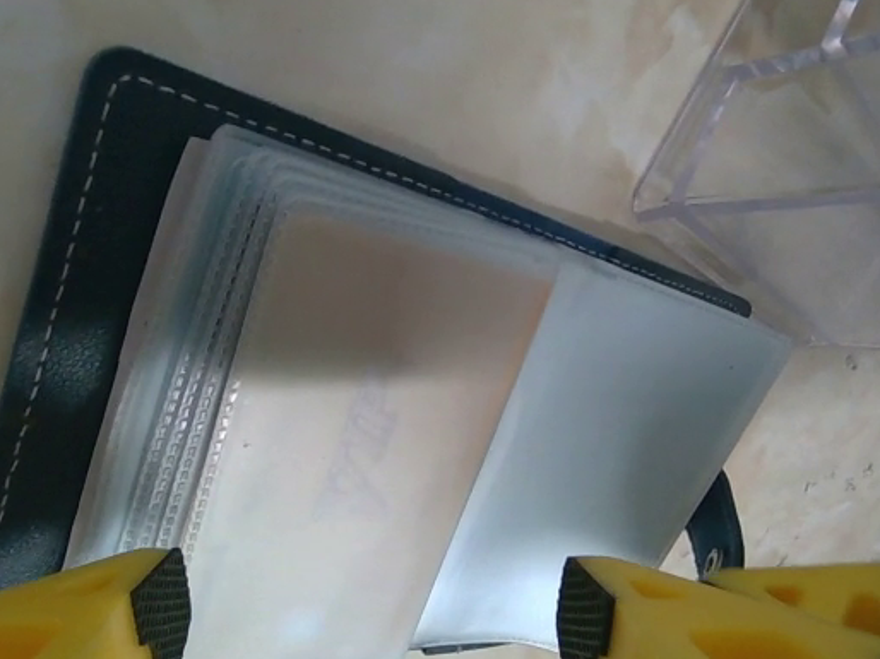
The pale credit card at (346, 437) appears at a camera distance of eleven centimetres.
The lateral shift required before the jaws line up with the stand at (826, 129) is eleven centimetres right.
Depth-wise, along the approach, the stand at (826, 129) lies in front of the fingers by ten centimetres.
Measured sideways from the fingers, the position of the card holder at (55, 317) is four centimetres left.
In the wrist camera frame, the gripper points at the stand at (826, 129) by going up.
